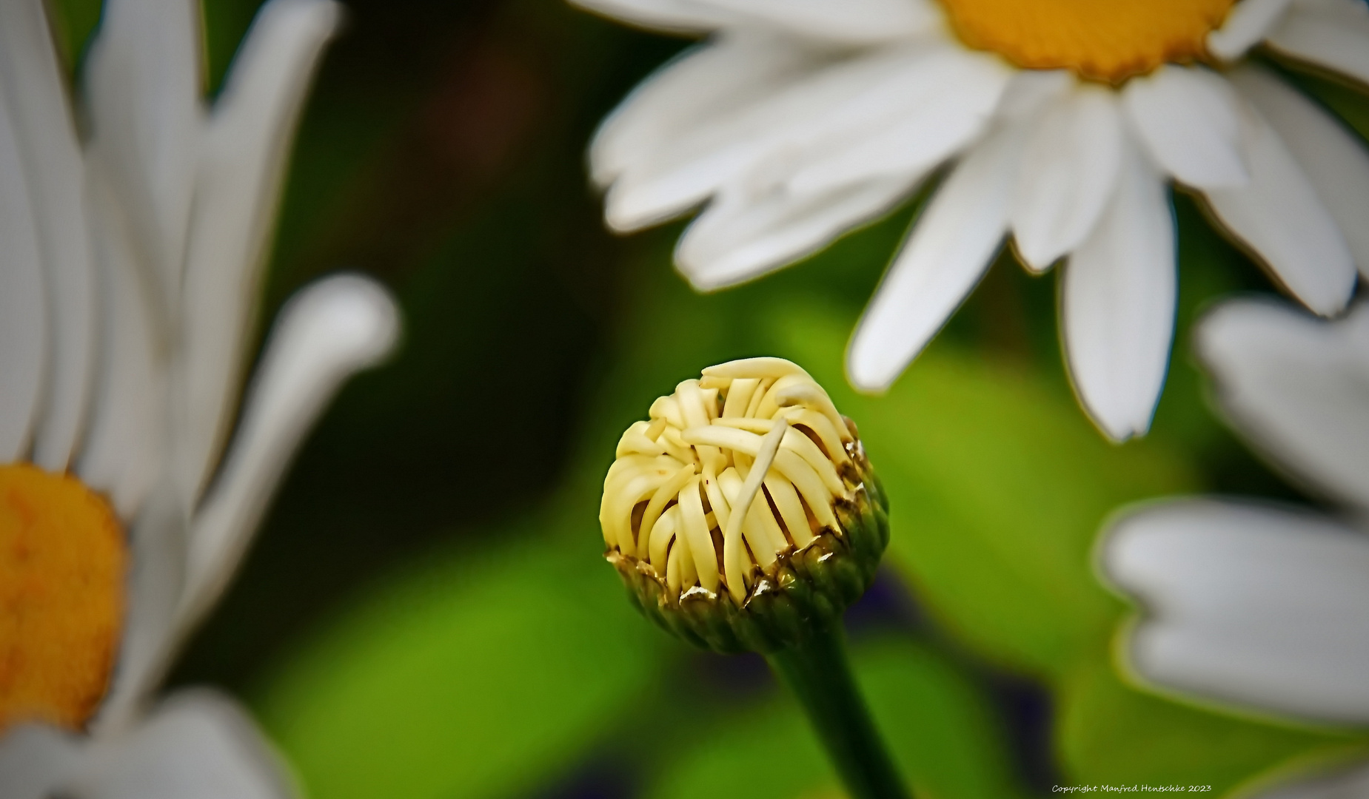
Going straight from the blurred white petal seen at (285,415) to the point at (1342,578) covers 0.042 m.
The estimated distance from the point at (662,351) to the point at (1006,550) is 0.020 m.
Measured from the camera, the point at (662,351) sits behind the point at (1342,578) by 0.021 m.
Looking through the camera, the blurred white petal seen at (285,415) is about 0.077 m away.
